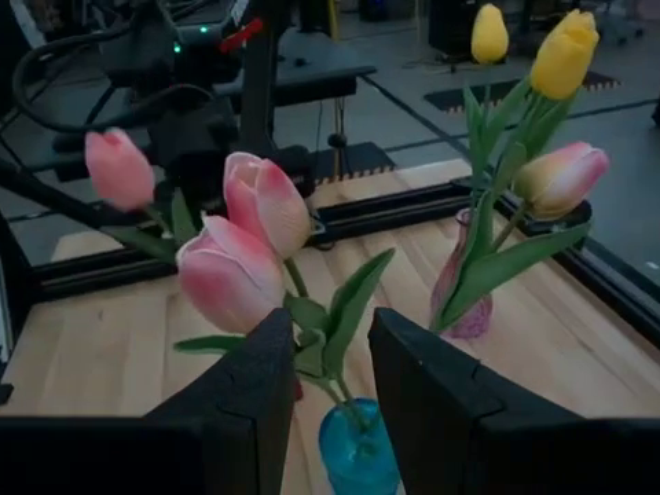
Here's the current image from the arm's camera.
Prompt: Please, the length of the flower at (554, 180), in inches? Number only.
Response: 1.7

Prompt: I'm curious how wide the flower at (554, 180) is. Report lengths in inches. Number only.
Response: 1.2

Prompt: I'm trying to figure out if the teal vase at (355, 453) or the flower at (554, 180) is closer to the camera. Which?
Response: flower

